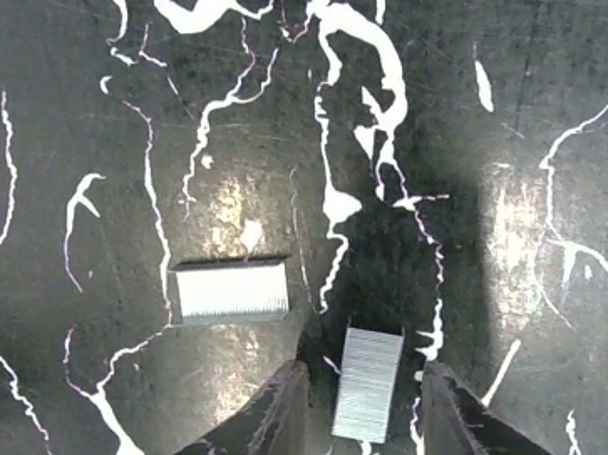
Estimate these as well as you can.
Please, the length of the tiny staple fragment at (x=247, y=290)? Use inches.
1.0
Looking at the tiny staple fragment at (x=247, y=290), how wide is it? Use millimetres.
14
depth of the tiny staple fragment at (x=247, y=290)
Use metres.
0.150
